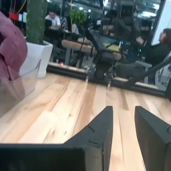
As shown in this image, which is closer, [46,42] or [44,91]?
[44,91]

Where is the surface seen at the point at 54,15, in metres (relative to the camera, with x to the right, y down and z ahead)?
(-0.782, -1.826, 4.216)

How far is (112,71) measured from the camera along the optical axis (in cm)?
74.3

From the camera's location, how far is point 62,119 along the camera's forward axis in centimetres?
42.3

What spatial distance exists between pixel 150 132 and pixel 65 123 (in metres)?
0.356

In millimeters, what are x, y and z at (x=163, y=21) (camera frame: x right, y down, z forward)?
(2038, -1692, 3780)

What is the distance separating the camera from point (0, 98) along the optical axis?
377 mm

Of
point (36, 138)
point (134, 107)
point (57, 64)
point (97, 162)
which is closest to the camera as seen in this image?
point (97, 162)

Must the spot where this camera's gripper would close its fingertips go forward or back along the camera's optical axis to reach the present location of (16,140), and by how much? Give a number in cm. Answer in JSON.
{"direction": "forward", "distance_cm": 22.8}

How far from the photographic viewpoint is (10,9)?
444.4cm

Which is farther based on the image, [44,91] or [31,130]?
[44,91]

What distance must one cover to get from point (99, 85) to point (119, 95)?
0.364ft

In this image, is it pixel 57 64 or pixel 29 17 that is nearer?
pixel 29 17

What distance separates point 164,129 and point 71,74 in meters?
0.704

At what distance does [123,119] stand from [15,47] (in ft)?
1.151

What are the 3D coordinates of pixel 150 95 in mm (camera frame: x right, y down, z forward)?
(322, 50, 721)

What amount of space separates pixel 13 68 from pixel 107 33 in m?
0.307

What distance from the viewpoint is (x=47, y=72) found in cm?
75.9

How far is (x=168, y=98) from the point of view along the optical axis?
70.8 centimetres

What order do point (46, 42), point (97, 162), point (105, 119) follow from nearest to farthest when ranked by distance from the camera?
point (97, 162)
point (105, 119)
point (46, 42)

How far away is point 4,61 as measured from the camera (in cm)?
38.6

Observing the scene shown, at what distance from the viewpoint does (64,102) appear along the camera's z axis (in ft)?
1.682

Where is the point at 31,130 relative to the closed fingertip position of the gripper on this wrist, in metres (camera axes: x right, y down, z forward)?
(-0.147, 0.081, 0.261)

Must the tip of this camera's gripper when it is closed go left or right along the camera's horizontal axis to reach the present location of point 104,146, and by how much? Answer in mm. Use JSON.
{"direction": "left", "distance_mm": 20}

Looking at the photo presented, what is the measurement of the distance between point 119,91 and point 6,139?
1.593 ft

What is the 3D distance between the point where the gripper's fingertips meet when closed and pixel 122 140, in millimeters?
302

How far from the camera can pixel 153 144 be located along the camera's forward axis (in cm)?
6.8
